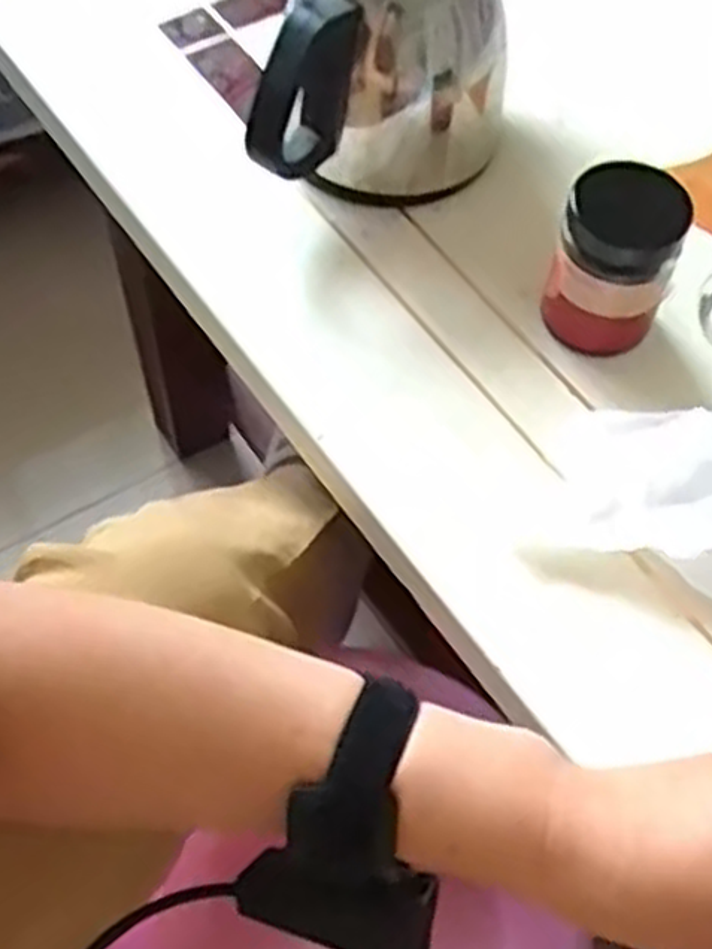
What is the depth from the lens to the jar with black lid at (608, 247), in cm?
52.6
